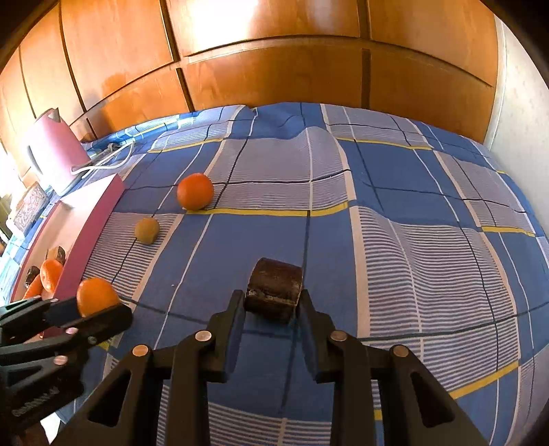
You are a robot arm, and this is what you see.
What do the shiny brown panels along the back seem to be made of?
They seem to be made of varnished wood.
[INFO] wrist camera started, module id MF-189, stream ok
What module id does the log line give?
MF-189
Work out how far the surface at (439, 325) is from the camera's viewpoint. Use centimetres.
10.1 centimeters
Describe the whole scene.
Black gripper parts reach over a blue, grey and yellow patterned cloth, with a dark brown chunk near the middle. Orange and tan pieces are scattered to the left, near a reddish tray holding more pieces. Shiny brown panels run along the back.
How do the surface at (208, 306) and the dark brown chunk near (275, 290) compare, which is closer to the camera?
The dark brown chunk near (275, 290)
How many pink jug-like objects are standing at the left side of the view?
There is one.
